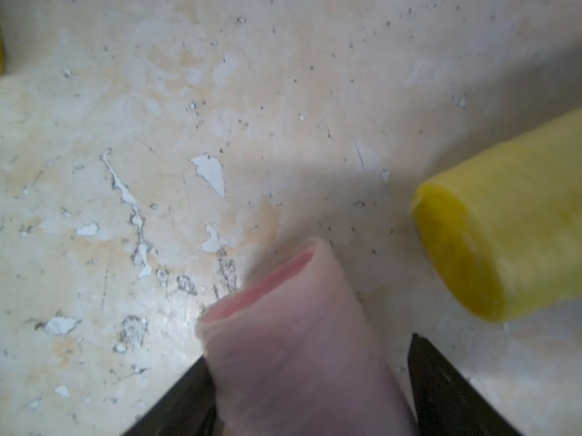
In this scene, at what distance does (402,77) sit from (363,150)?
34 mm

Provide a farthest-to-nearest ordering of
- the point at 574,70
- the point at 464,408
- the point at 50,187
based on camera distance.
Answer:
the point at 50,187
the point at 574,70
the point at 464,408

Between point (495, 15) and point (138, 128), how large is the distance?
16.3 centimetres

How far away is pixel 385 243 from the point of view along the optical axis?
0.11 metres

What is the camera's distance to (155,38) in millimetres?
113

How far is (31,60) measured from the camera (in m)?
0.12

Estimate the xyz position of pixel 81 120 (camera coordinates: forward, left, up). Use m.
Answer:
(0.120, 0.094, 0.042)

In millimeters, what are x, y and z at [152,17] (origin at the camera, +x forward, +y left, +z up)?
(112, 60, 82)

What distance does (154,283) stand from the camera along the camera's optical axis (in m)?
0.12

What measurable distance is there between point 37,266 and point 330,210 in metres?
0.14

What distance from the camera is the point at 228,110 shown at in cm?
11.1

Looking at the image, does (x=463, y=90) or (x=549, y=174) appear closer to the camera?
(x=549, y=174)

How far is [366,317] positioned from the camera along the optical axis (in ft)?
0.36

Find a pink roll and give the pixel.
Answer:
[294, 339]

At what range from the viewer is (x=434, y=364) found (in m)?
0.07

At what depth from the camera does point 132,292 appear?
0.407ft

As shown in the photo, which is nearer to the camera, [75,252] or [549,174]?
[549,174]
